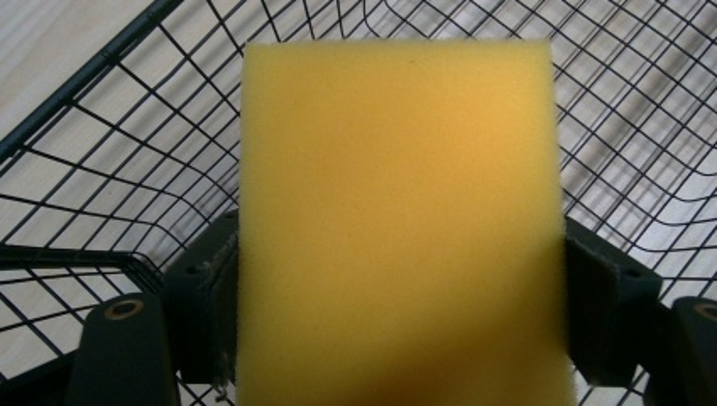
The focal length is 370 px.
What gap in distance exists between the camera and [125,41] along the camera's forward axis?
7.8 centimetres

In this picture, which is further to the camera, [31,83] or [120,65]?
[31,83]

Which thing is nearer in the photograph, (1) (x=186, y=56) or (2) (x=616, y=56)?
(1) (x=186, y=56)

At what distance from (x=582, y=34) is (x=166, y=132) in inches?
7.14

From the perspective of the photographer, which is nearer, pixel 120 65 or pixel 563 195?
pixel 120 65

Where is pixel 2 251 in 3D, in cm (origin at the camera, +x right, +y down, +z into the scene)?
(-9.0, 1.2, 9.2)

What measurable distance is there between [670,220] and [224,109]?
0.610 ft

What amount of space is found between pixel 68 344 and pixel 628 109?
0.797 ft

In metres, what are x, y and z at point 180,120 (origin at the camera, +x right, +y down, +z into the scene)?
(-0.075, -0.035, 0.154)

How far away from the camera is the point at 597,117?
0.150 m

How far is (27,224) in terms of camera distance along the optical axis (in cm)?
14.8

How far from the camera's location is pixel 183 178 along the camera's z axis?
149mm

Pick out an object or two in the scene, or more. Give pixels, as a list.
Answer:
- yellow sponge (398, 229)

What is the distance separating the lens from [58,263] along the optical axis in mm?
108

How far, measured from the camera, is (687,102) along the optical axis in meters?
0.151

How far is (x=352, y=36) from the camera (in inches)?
6.21

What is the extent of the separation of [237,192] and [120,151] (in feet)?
0.178

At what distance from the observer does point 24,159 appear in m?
0.152
